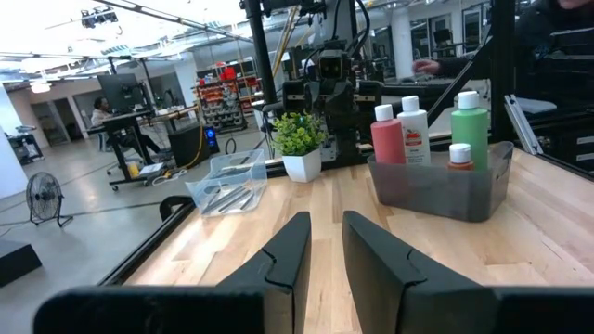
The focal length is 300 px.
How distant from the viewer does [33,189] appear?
344.2 cm

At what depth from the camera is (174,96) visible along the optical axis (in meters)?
5.011

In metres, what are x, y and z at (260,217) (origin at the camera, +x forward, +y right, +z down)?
(0.579, -0.076, 0.092)

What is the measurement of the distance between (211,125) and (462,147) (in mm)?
4624

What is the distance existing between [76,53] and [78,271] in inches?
158.09

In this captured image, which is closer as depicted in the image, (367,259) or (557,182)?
(367,259)

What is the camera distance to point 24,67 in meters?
4.755

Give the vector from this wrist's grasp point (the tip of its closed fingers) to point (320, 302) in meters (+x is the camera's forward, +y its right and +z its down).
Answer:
(0.229, 0.014, 0.132)

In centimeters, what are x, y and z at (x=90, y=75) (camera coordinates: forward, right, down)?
(499.7, -351.6, -158.3)

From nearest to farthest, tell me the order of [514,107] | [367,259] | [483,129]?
[367,259], [483,129], [514,107]

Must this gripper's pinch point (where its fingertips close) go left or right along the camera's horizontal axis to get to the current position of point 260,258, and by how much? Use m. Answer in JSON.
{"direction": "left", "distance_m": 0.019}

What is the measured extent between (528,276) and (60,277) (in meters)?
2.946

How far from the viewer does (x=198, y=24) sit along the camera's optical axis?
4737mm

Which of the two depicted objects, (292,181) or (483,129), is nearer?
(483,129)

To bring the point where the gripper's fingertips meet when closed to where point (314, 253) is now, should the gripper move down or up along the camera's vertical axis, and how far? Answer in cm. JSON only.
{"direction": "down", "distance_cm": 10.2}

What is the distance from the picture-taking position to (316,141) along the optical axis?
0.700 metres

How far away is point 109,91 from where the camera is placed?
3.670 metres

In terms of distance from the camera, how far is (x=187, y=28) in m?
4.786

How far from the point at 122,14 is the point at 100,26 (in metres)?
0.389

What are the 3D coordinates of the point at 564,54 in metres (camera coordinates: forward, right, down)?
(0.752, 0.670, -0.292)

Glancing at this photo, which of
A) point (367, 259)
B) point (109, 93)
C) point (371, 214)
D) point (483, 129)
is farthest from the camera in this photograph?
point (109, 93)

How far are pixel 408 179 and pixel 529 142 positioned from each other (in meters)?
0.348

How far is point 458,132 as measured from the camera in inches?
17.78

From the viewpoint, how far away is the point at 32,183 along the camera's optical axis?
3445mm

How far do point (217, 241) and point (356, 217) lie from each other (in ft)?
1.537

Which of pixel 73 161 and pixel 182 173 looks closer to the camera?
pixel 182 173

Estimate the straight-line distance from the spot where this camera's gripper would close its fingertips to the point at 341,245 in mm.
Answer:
343
